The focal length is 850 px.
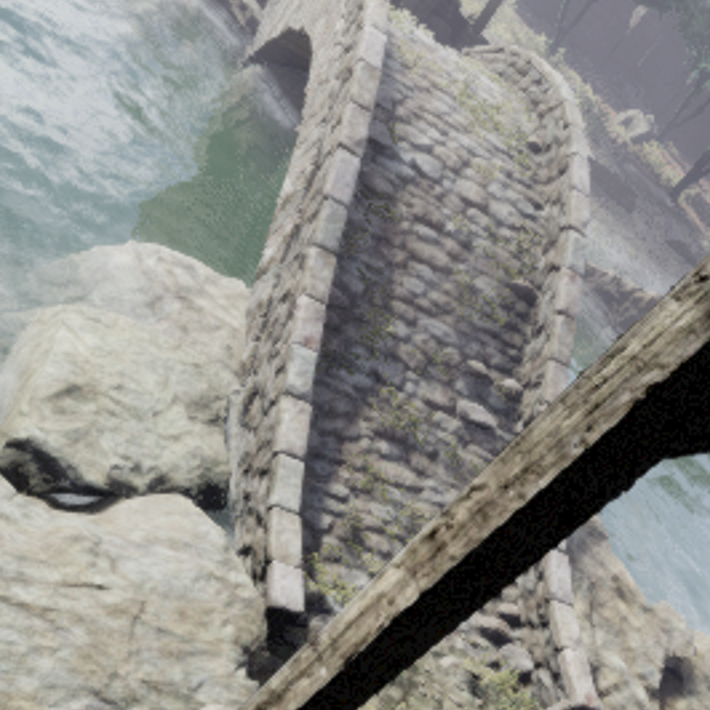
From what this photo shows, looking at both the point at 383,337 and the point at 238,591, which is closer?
the point at 238,591

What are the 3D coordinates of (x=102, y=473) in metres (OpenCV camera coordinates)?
(-2.34, 1.12, 7.73)

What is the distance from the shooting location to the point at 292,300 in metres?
10.6

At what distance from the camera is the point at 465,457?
11.3m

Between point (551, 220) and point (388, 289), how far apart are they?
134 inches

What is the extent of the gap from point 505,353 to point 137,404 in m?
5.69

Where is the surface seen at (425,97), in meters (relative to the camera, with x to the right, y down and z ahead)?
(1.00, -3.66, 13.86)

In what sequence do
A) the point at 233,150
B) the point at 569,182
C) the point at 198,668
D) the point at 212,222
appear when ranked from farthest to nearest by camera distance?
the point at 233,150 → the point at 212,222 → the point at 569,182 → the point at 198,668

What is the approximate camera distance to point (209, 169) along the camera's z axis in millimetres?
18004

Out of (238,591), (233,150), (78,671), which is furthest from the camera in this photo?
(233,150)

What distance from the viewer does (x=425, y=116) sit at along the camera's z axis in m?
13.6

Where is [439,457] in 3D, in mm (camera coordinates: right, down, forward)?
(1064, 1374, 11019)

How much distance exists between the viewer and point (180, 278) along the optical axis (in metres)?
11.5

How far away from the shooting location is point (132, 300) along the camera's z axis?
11127 mm

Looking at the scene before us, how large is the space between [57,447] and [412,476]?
463 cm

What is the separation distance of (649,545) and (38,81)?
48.1ft

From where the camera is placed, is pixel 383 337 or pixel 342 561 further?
pixel 383 337

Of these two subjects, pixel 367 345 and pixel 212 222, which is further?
pixel 212 222

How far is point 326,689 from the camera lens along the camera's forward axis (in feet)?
12.0

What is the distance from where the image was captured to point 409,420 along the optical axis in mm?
11011

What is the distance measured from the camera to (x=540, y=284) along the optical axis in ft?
43.3

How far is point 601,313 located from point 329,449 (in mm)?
15501

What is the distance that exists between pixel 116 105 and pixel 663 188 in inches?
988
